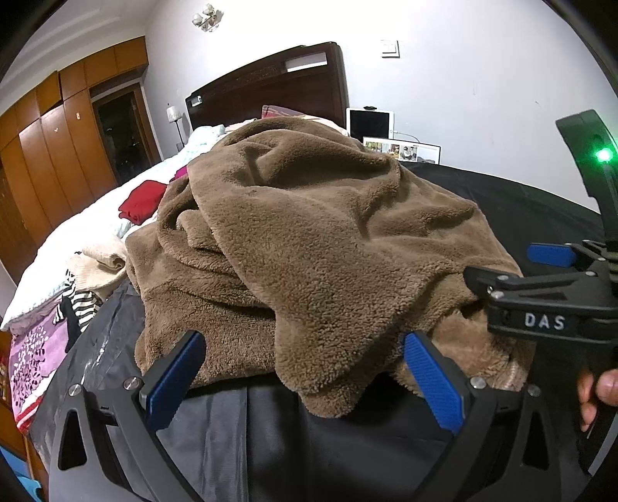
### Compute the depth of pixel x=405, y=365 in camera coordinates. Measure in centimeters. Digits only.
10.6

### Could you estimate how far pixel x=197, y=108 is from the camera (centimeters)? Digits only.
168.9

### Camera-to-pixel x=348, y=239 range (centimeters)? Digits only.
12.1

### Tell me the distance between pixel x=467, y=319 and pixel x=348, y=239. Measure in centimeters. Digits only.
8.8

